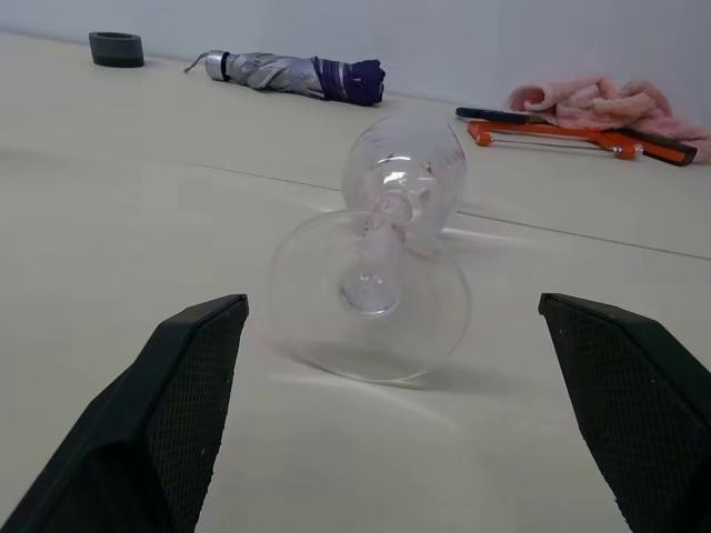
From the viewpoint, the spot at pixel x=178, y=70 is farther than the spot at pixel x=393, y=148 by approximately 385 mm.
As for the spot at pixel x=400, y=424 and the spot at pixel x=210, y=339, the farther away is the spot at pixel x=400, y=424.
The range from the camera to the spot at pixel x=668, y=136 is 532 mm.
By my estimate, the spot at pixel x=462, y=433 is 148 mm from the camera.
The spot at pixel x=586, y=71 has a depth from the camera of 600 mm.
